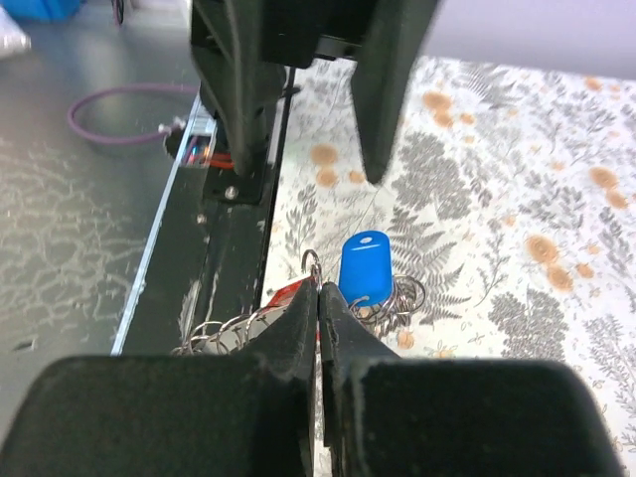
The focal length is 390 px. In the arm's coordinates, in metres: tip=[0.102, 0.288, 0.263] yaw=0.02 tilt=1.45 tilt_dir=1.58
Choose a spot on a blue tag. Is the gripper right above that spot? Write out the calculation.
Blue tag: pixel (365, 260)
Going straight down, the gripper lands at: (301, 410)
Gap right in the picture ≈ 0.018 m
Gap up in the picture ≈ 0.014 m
Picture right, in the arm's axes = (cos(yaw), sin(yaw)) = (cos(0.02), sin(0.02)) = (1.000, 0.020)
Picture up, in the arm's axes = (-sin(yaw), cos(yaw)) = (-0.020, 1.000)
Move = gap right × picture right + gap up × picture up = 0.018 × (1.000, 0.020) + 0.014 × (-0.020, 1.000) = (0.018, 0.014) m
New position = tip + move = (0.102, 0.288) + (0.018, 0.014) = (0.120, 0.302) m
Distance to move = √(0.018² + 0.014²) = 0.023 m
Lined up (within 0.02 m)? 0.023 ≥ 0.02, so no
